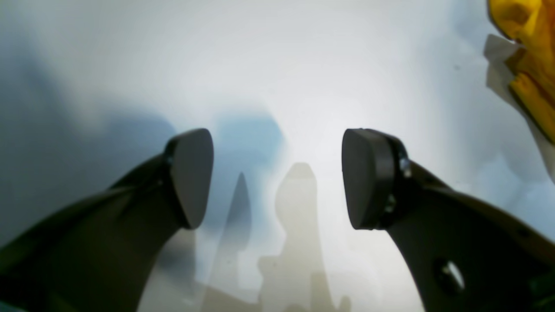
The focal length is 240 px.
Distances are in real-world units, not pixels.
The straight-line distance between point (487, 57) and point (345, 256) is 6.4 inches.
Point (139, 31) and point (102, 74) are 1.4 inches apart.
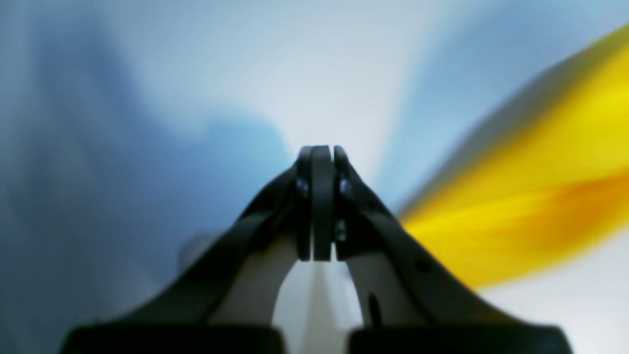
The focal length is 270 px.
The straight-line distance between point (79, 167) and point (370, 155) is 7.0 inches.
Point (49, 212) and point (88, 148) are 1.9 inches apart.
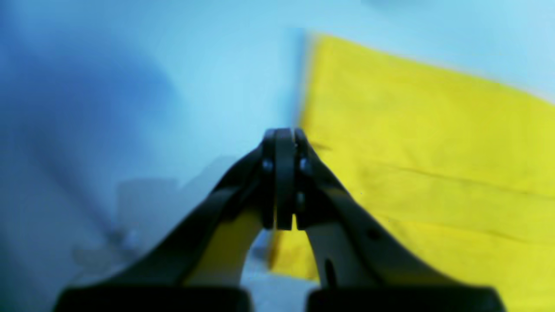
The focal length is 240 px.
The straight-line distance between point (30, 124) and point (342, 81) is 10.2 inches.
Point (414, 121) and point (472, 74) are 2.4 inches apart.
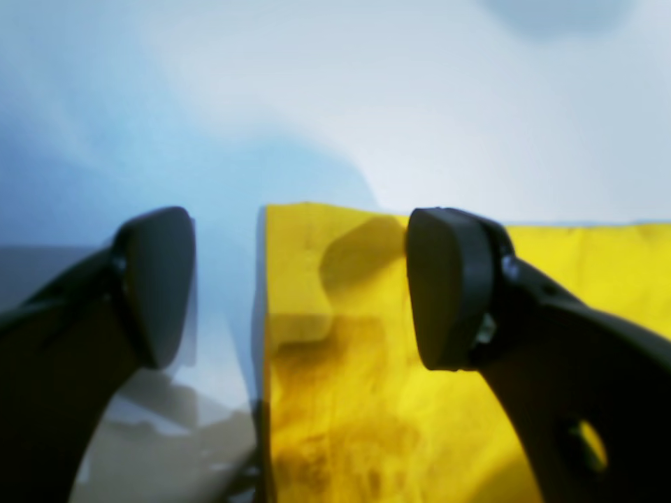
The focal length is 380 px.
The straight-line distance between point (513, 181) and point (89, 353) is 5.3 inches.
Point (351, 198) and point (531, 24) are 3.6 inches apart.
